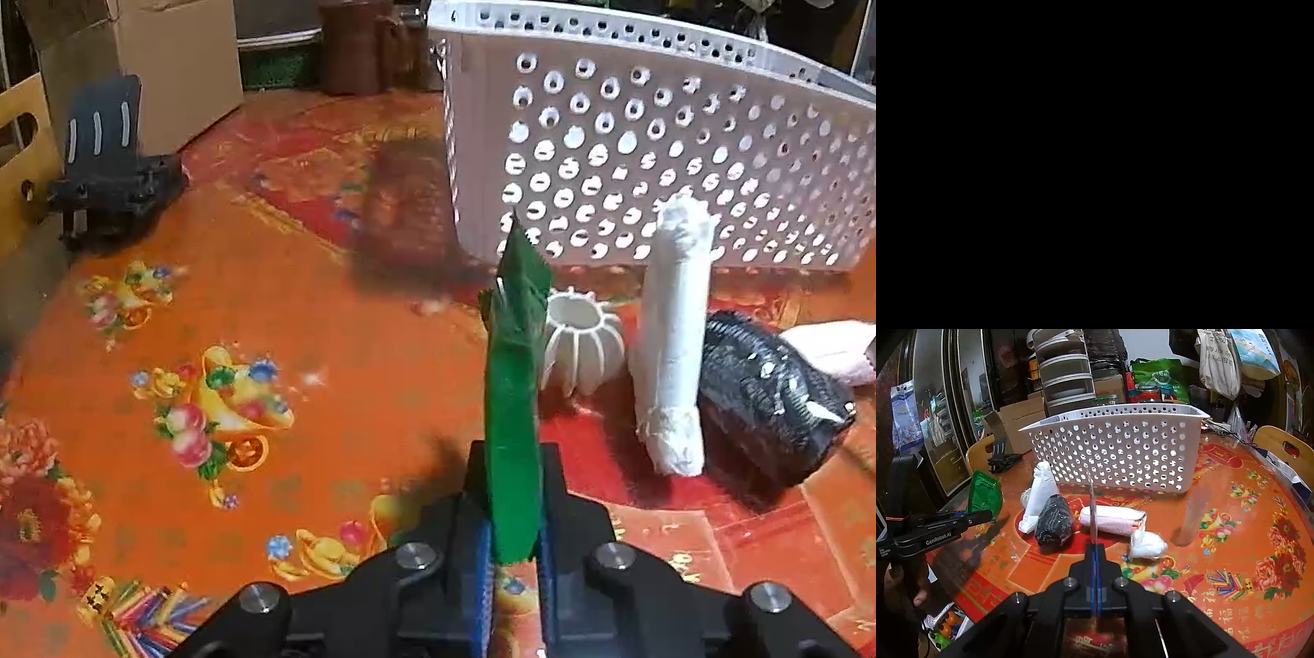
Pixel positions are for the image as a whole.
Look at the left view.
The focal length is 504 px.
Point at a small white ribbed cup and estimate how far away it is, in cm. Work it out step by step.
Position in the image: (584, 346)
Edge pixels: (580, 395), (590, 294)
Size in the image = √((590 - 580)² + (395 - 294)²) = 101 px
Real size ≈ 3.9 cm
Distance from the camera = focal length × real size / size in the image = 504 × 3.9 / 101 = 19.5 cm
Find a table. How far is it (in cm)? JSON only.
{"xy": [139, 333], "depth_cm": 20.3}
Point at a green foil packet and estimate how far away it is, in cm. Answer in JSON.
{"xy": [514, 399], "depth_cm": 9.3}
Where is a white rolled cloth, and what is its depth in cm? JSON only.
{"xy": [676, 342], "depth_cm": 16.3}
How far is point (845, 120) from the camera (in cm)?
19.6
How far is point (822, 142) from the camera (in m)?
0.205
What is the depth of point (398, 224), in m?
0.294
